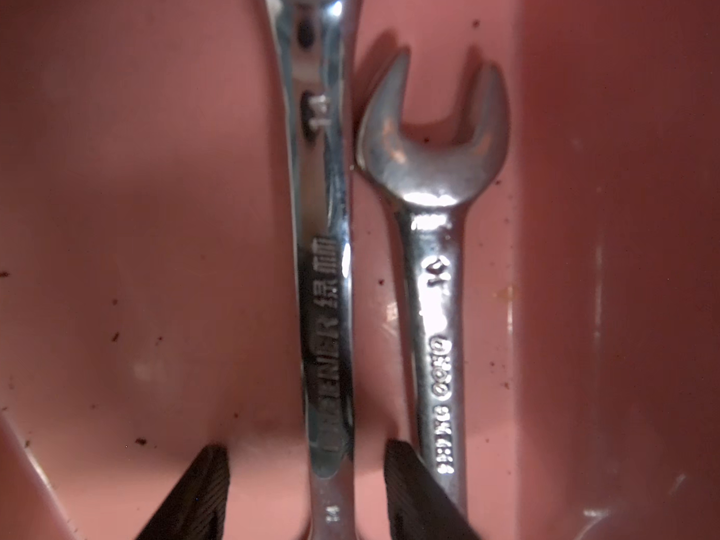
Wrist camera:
1. I want to know how far the shorter wrench @ [436, 278] is from the camera. Report lengths in centimetres. No need to be exact. Tell me briefly.
Maybe 8 cm.
2. Please tell me the depth of the spot at [399, 68] as seen from the camera. Report lengths in centimetres. No need to be exact. Tell me briefly.
6 cm, roughly.
3. Estimate depth: the spot at [101, 133]. Report lengths in centimetres. No need to be exact. Answer in a sentence.
It's 6 cm away.
4. Say the depth of the spot at [566, 174]. Report lengths in centimetres. No need to be exact. Tell me briefly.
Around 8 cm.
5. So how far away from us is the spot at [92, 522] in this picture? Report lengths in centimetres. No need to be exact. Tell me briefly.
Roughly 9 cm.
6. From the camera's point of view, is the spot at [394, 356] or the spot at [214, 78] farther away? Answer in a sentence.
The spot at [394, 356] is the farther one.
